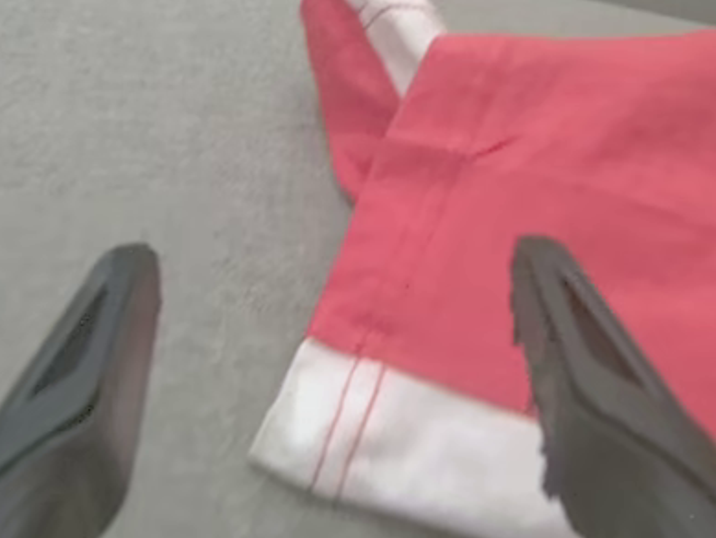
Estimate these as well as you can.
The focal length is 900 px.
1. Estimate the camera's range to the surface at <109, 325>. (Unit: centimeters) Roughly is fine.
9
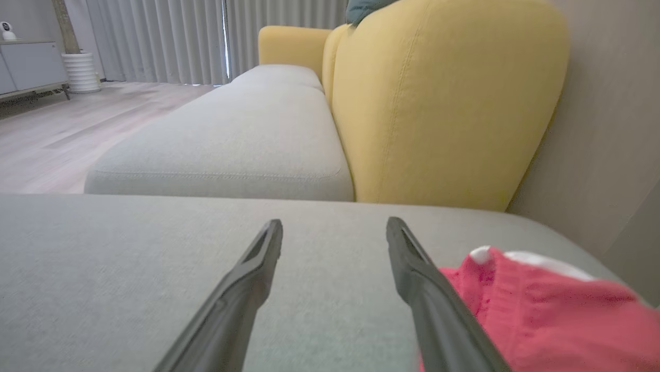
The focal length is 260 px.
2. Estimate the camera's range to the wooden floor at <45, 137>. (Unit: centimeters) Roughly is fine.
151
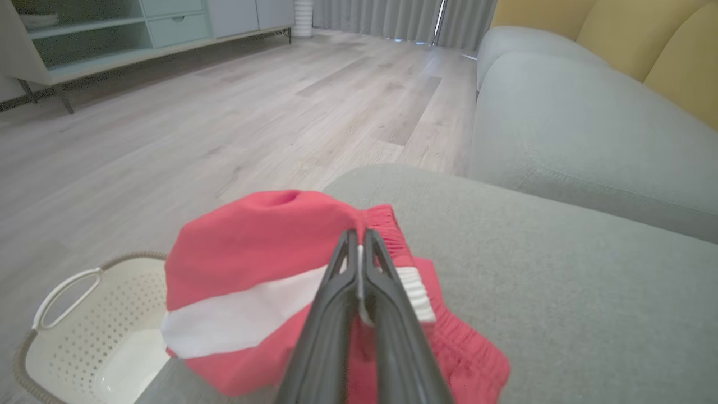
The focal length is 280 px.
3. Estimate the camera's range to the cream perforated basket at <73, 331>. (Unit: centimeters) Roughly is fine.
41
